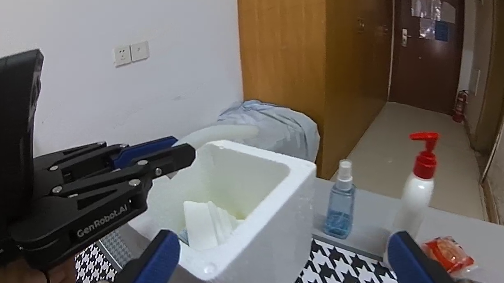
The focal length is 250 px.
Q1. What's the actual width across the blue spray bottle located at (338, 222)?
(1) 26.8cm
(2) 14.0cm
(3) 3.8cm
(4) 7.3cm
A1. 3

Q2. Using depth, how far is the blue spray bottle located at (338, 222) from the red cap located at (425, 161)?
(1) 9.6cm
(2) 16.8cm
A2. 2

